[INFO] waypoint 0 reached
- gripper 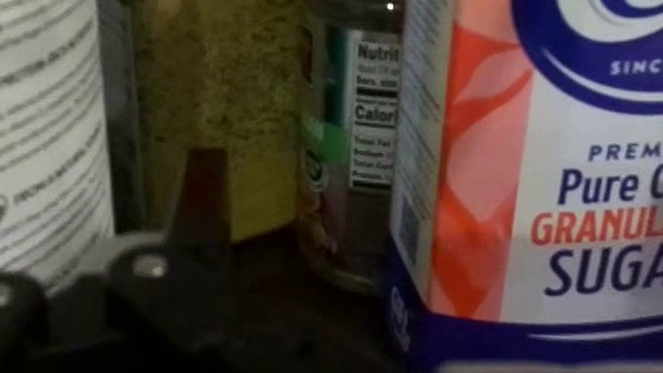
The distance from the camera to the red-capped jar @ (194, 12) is 238 millimetres.
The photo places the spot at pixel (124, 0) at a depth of 231 millimetres.
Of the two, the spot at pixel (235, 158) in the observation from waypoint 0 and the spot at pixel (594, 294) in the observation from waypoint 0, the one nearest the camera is the spot at pixel (594, 294) in the observation from waypoint 0.
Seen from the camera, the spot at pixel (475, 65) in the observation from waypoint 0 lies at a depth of 181 millimetres.
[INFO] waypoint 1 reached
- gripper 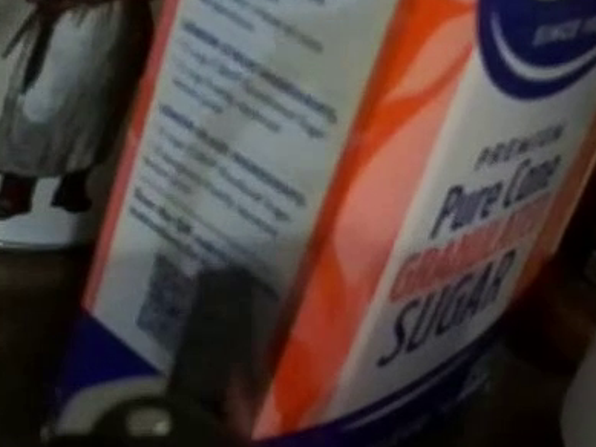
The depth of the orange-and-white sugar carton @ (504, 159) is 180 millimetres.
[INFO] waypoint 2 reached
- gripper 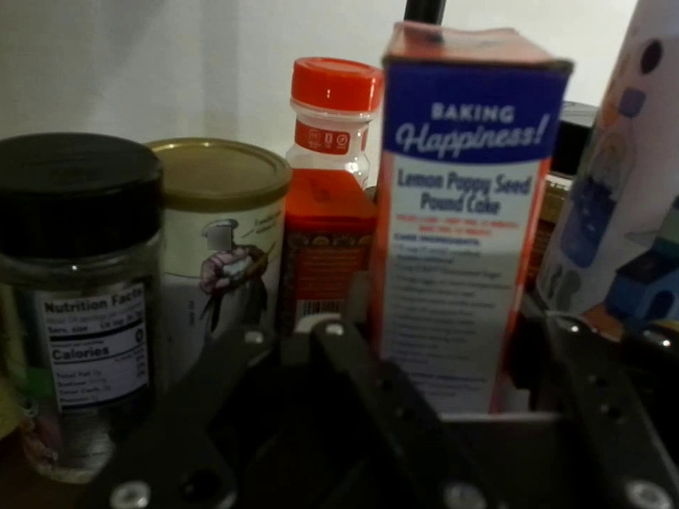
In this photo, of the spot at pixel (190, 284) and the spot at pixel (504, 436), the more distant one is the spot at pixel (190, 284).
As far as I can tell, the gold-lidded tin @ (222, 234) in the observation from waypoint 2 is 199 millimetres from the camera.
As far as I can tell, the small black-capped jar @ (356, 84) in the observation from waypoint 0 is 235 millimetres from the camera.
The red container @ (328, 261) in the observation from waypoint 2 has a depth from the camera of 251 millimetres.
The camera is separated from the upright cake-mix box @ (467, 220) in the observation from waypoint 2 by 117 millimetres.
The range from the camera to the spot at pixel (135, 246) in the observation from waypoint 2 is 160 millimetres.
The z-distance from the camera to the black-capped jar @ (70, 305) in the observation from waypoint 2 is 155 millimetres.
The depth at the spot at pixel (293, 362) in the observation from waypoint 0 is 92 millimetres.
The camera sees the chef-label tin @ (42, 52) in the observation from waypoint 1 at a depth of 224 millimetres.
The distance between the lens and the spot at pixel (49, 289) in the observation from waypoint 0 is 169 millimetres.
